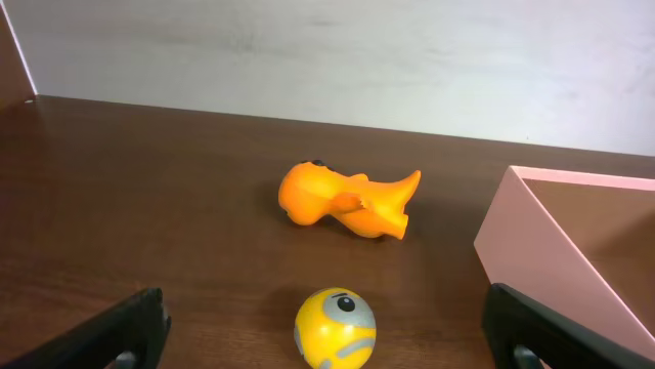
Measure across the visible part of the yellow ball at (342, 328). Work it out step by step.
True size ≈ 5.6 cm
Edge pixels: (295, 328), (376, 328)
Size in the image = 376 - 295 = 81 px
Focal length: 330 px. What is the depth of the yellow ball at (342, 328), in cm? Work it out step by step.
Distance from the camera = focal length · true size / size in the image = 330 · 5.6 / 81 = 22.8 cm
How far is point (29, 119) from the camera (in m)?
0.529
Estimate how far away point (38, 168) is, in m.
0.418
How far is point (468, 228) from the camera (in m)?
0.393
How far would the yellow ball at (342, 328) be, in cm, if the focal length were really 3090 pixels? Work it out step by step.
Distance from the camera = focal length · true size / size in the image = 3090 · 5.6 / 81 = 213.6 cm
